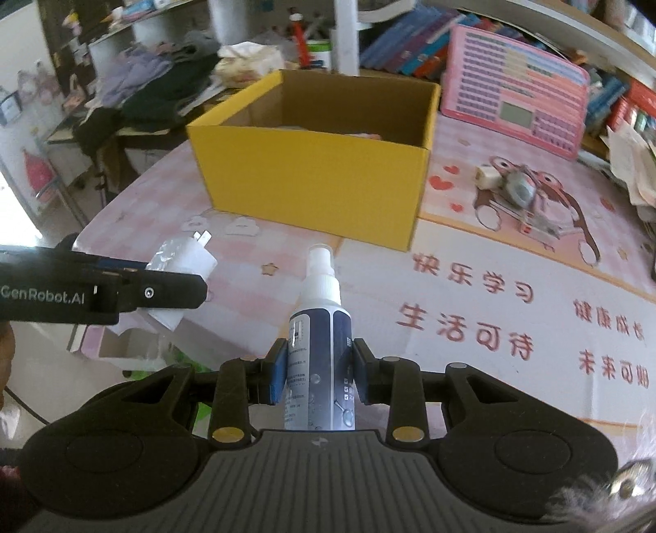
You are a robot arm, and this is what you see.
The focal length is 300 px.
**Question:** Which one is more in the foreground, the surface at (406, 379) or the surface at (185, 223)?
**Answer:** The surface at (406, 379)

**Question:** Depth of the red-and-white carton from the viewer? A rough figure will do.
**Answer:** I can't see the red-and-white carton here.

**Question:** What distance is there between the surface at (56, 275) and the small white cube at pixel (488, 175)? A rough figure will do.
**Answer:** Approximately 17 inches

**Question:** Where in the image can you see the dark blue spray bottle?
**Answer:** (320, 365)

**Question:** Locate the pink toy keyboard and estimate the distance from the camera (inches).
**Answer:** (515, 92), 17 inches

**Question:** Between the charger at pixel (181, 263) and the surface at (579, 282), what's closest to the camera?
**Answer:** The charger at pixel (181, 263)

